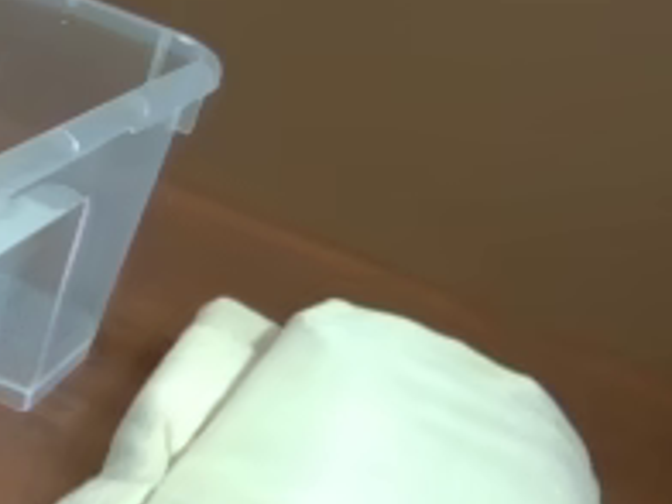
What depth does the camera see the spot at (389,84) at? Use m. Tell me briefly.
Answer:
The z-distance from the camera to the spot at (389,84) is 0.602 metres.
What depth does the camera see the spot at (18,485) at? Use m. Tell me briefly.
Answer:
The z-distance from the camera to the spot at (18,485) is 0.383 metres.
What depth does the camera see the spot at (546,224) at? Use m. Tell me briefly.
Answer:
The z-distance from the camera to the spot at (546,224) is 0.613 metres.
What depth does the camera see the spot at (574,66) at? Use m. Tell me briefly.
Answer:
The z-distance from the camera to the spot at (574,66) is 0.580 metres.
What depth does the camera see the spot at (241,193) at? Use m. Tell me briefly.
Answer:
The z-distance from the camera to the spot at (241,193) is 0.643 metres.
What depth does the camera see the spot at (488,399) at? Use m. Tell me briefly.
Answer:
The z-distance from the camera to the spot at (488,399) is 0.445 metres.
